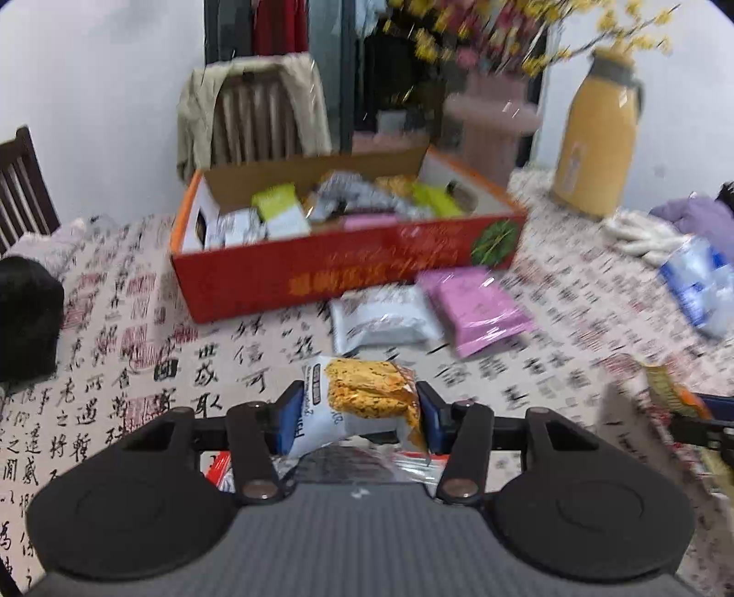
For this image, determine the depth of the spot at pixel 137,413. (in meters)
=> about 0.195 m
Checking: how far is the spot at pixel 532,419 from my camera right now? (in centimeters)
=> about 8.6 cm
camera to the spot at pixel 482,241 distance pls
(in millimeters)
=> about 303 mm
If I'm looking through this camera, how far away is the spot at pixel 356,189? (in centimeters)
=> about 39.3 cm
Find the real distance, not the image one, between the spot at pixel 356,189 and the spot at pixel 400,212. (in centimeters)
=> about 5.9 cm
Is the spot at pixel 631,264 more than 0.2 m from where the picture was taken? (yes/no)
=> yes
